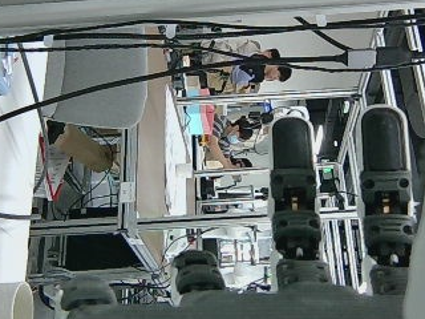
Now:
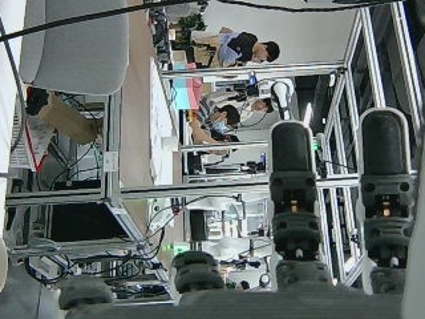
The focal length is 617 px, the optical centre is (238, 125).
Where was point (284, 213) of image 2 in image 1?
on the gripper
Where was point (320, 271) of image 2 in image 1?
on the gripper
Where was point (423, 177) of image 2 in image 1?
on the gripper
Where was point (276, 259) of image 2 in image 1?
on the gripper
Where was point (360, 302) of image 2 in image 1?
on the gripper
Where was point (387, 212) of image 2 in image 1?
on the gripper
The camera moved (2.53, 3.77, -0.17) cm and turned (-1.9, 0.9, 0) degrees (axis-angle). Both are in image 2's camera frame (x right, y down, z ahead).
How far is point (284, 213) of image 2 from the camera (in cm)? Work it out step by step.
Match in image 1: it moves with the camera, so can't triangulate
Depth by eye ~ 21.7 cm
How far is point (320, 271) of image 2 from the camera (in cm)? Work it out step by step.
Match in image 1: it moves with the camera, so can't triangulate
Depth by eye ~ 20.5 cm
